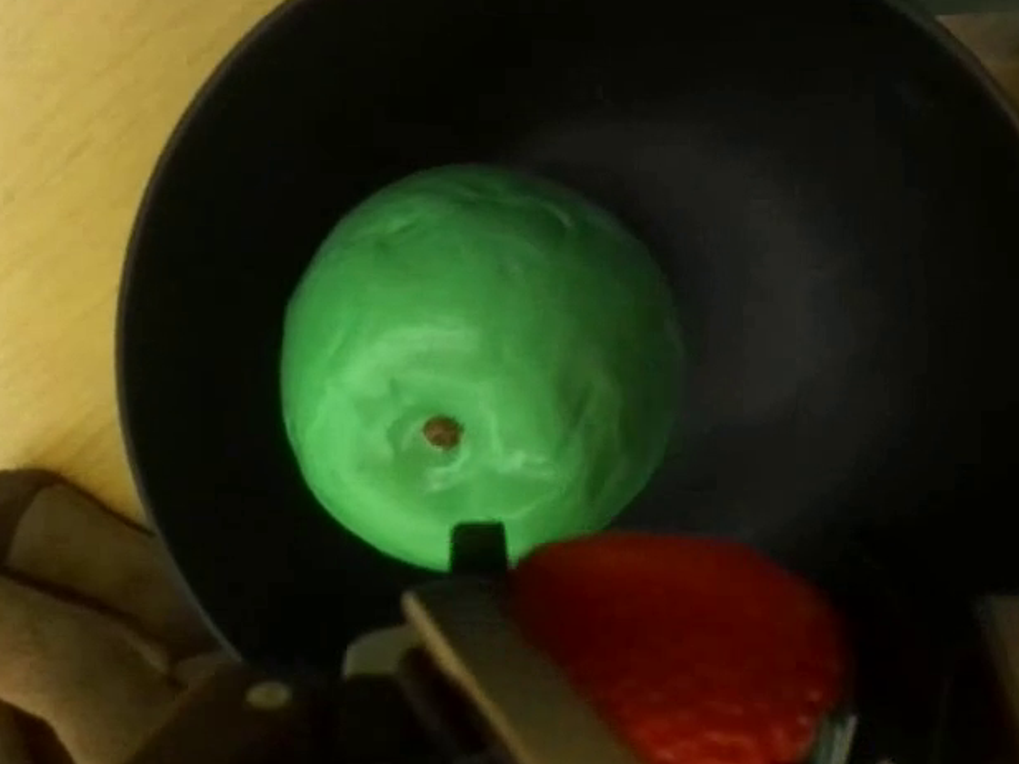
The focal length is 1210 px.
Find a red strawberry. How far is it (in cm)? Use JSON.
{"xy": [691, 636], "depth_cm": 13.6}
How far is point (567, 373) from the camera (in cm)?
20.6
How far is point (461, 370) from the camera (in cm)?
20.7
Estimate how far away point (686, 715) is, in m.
0.131
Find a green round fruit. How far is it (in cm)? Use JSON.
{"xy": [478, 322], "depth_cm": 20.6}
